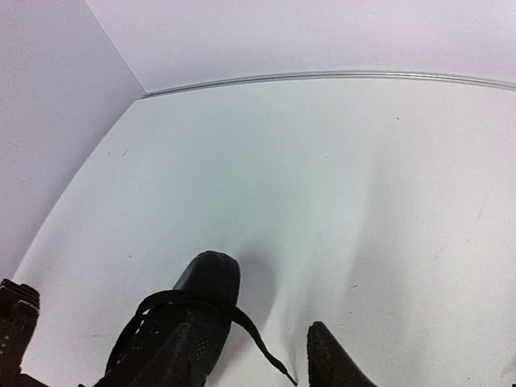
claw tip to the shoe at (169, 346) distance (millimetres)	34
